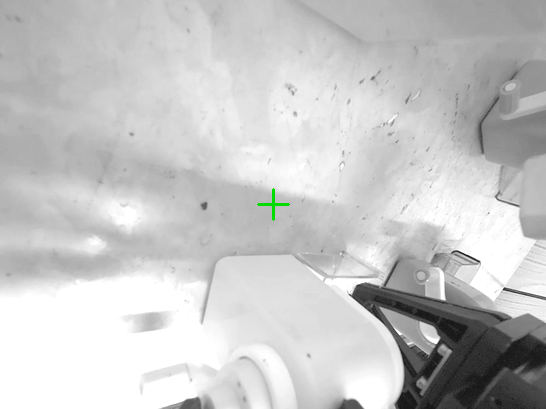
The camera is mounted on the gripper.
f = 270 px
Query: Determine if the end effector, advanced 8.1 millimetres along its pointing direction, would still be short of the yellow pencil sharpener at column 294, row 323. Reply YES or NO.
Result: YES
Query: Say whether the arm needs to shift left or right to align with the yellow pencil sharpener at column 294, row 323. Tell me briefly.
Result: From what I can see, right.
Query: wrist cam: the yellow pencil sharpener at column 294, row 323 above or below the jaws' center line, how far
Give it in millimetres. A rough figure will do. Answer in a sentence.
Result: That's 15 millimetres up, gripper frame.
